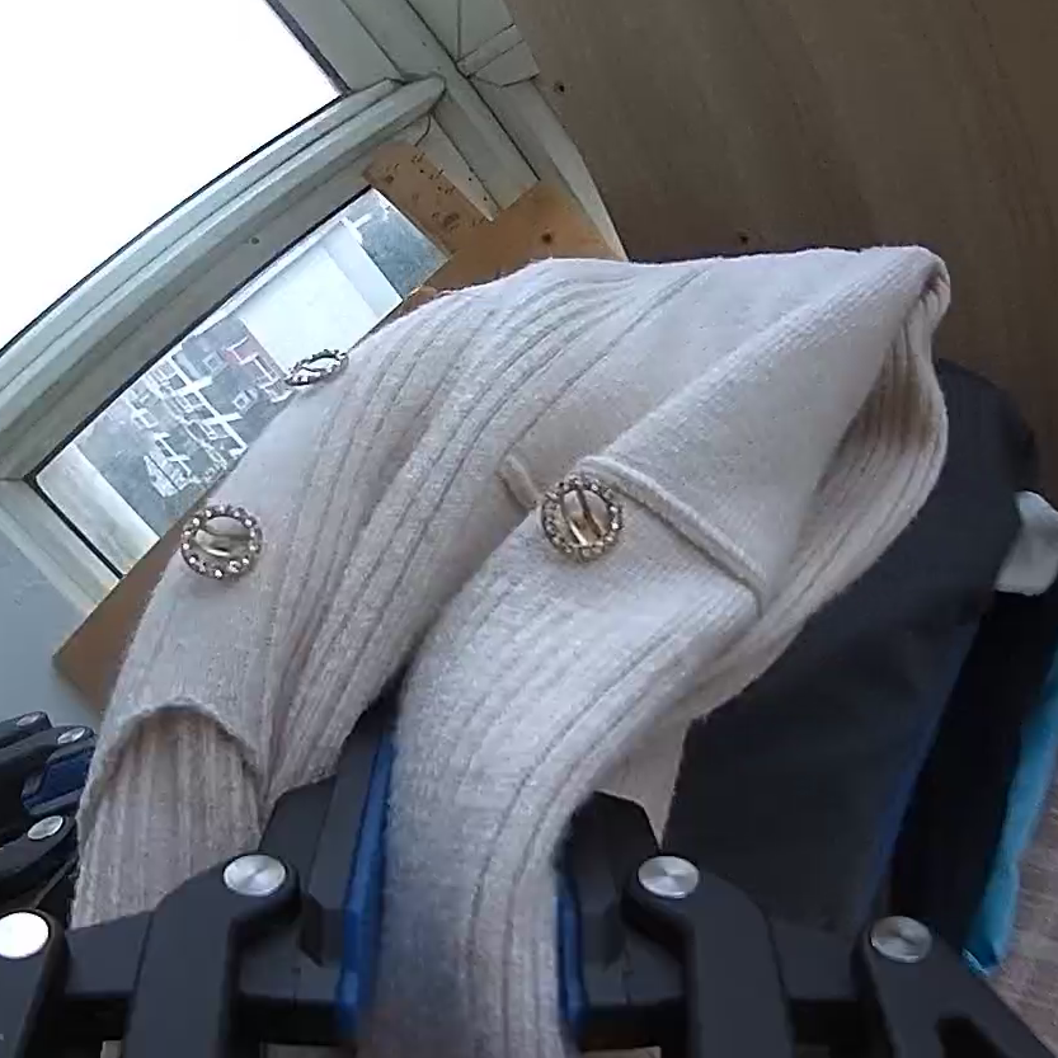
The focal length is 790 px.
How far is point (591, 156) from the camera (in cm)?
42.9
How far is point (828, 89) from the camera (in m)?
0.293
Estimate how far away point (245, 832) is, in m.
0.102
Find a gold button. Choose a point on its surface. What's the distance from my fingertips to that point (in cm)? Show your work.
Where the fingertips would meet: at (453, 749), depth ≈ 12.9 cm
Gold button: at (581, 511), depth ≈ 10.5 cm
Ahead = object depth - fingertip depth = 10.5 - 12.9 = -2.4 cm
Right of the fingertips ≈ 1.7 cm
Down from the fingertips ≈ -4.0 cm
Distance = √(ahead² + right² + down²) = √((-2.4)² + 1.7² + (-4.0)²) = 5.0 cm
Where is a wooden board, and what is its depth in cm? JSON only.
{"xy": [1025, 52], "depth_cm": 20.9}
